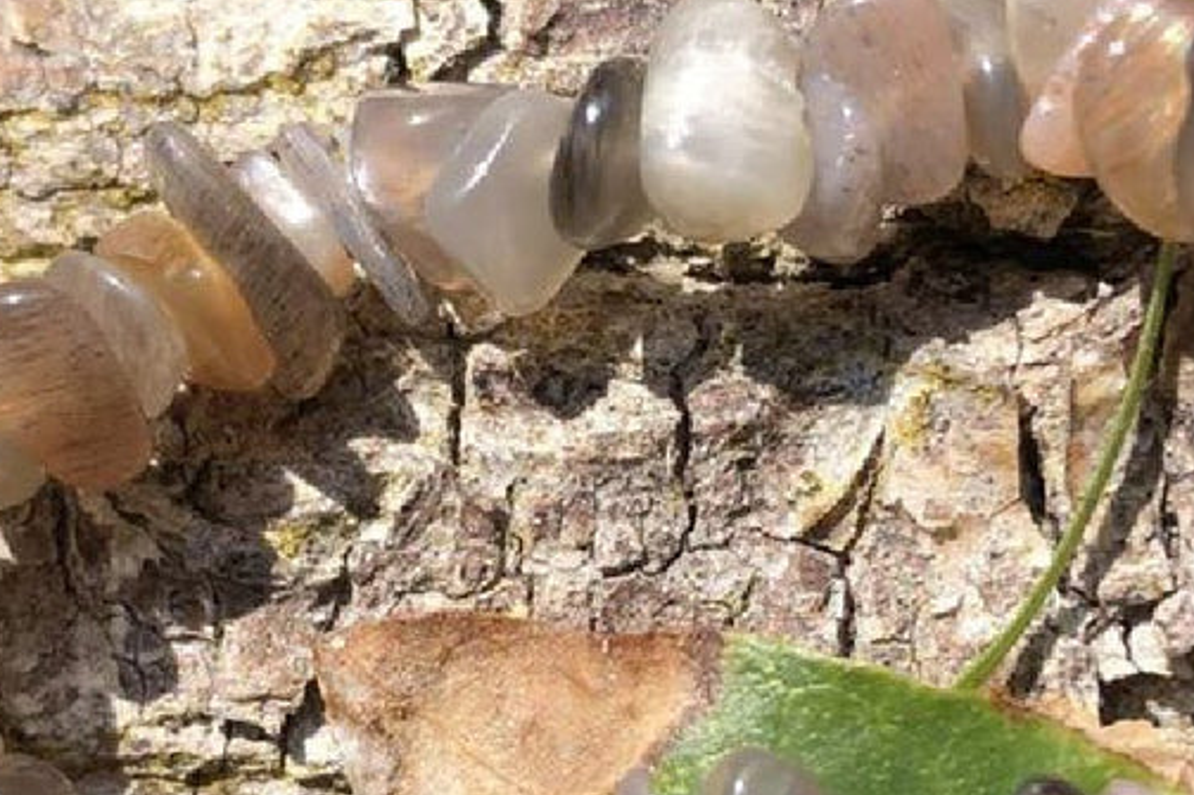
Camera distance of the thin plant stem near [1093, 480]? (Unit: centimeters) A rough figure will do. In this image, the depth of the thin plant stem near [1093, 480] is roughly 13 centimeters.
